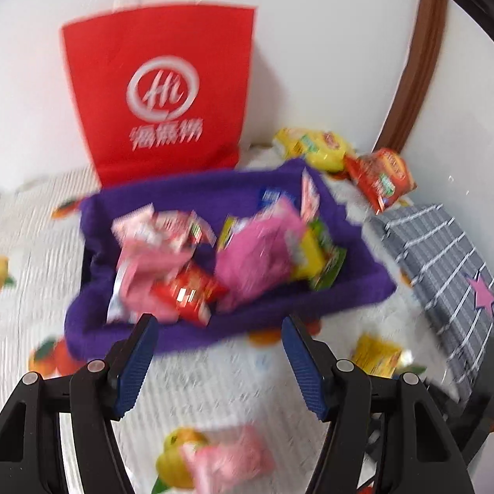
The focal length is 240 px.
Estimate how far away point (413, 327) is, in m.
0.229
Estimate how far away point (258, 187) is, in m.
0.342
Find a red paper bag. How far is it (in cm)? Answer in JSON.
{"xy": [160, 77], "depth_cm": 22.0}
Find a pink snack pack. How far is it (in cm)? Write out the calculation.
Position in the image: (255, 261)
Opposite edges: (237, 231), (275, 286)
Span in pixels = √((275 − 237)² + (286 − 231)²) = 67 px
Real span ≈ 6.7 cm
Distance = focal length × real span / span in pixels = 240 × 6.7 / 67 = 24.0 cm
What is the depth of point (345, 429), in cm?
4.5
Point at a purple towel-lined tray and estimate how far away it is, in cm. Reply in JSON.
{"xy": [216, 193], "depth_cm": 33.3}
